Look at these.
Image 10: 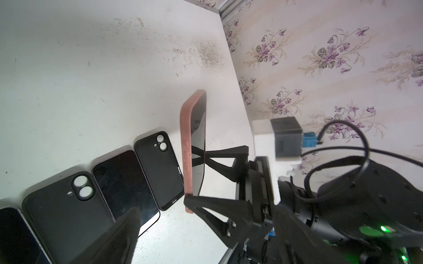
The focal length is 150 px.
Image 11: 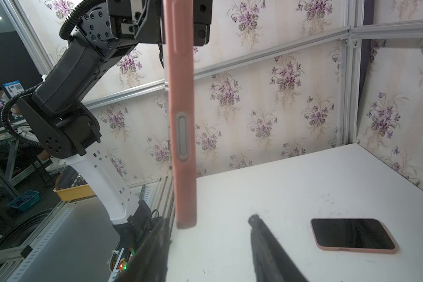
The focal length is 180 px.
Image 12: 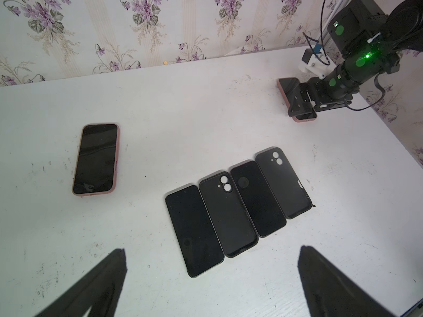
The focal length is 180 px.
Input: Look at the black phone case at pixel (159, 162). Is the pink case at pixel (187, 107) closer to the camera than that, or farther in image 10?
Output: closer
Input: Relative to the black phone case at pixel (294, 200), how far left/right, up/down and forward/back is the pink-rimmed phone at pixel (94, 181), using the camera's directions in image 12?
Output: left by 41 cm, then up by 5 cm, then back by 5 cm
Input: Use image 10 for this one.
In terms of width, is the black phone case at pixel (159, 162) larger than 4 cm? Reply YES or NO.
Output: YES
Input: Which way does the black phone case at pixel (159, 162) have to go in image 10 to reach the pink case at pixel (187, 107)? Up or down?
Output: up
